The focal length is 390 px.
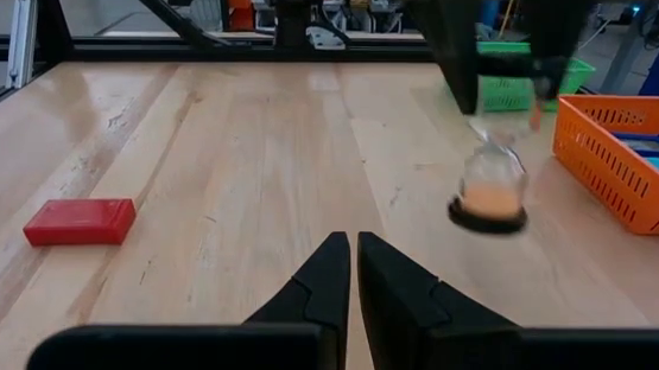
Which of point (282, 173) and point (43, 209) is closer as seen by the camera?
point (43, 209)

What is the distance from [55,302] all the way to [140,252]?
2.21 inches

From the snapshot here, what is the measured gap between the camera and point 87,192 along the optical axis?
0.314m

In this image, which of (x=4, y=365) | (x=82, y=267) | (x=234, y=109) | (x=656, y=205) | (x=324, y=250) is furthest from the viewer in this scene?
(x=234, y=109)

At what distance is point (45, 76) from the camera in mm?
531

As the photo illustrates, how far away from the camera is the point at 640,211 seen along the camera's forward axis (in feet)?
0.943

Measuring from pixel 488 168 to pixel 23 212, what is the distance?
0.339 meters

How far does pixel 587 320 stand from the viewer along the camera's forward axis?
23.4 cm

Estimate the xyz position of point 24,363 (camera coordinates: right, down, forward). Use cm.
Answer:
(-15.8, 9.3, 19.4)

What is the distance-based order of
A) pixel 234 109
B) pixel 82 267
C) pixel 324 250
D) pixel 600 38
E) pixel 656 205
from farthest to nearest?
pixel 600 38
pixel 234 109
pixel 656 205
pixel 82 267
pixel 324 250

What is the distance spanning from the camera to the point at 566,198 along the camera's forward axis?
1.101 ft

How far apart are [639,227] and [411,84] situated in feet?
1.077

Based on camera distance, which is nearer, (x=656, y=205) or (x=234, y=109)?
(x=656, y=205)

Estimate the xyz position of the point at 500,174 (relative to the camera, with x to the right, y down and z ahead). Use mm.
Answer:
(101, -6, 231)

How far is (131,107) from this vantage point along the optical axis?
17.86 inches

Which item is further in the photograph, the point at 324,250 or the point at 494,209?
the point at 494,209

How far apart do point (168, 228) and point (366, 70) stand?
416 mm

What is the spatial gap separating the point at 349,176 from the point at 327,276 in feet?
0.908

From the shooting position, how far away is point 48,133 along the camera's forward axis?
393 mm

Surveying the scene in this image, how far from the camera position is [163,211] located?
299 mm

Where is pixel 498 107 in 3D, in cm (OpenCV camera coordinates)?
(20.7, -9.6, 48.0)

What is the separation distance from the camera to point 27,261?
0.819 ft

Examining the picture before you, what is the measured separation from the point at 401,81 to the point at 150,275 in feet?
1.436
